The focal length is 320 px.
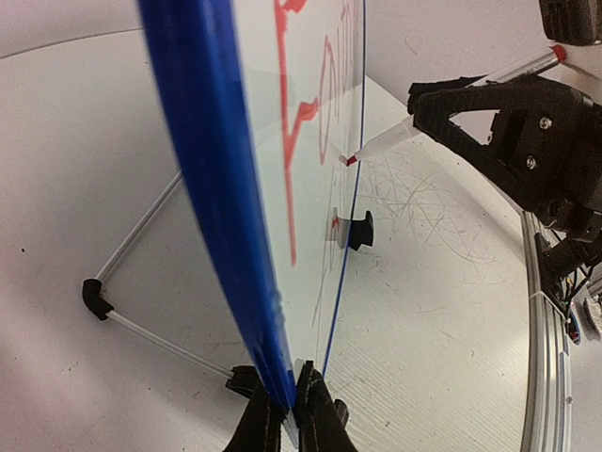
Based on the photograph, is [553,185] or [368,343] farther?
[368,343]

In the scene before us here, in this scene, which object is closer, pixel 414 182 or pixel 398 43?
pixel 414 182

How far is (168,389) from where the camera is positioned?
0.153 m

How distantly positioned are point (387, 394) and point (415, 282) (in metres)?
0.125

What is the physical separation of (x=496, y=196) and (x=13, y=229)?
0.756 m

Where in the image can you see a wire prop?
(132,235)

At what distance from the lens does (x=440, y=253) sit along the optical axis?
0.350 meters

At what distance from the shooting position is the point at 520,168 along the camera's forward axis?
126mm

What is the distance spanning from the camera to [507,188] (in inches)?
5.16

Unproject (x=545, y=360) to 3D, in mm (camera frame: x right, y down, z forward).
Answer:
(331, 183, 302)

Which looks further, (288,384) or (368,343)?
(368,343)

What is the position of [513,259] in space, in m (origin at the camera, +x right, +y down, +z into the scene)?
(0.366, 0.065, 0.444)

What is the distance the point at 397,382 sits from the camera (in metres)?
0.217

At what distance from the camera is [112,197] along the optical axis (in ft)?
0.692

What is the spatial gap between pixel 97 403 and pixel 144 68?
35.3 centimetres

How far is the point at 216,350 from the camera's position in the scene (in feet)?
0.590

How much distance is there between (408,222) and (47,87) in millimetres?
430

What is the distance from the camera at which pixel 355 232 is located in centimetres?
27.6
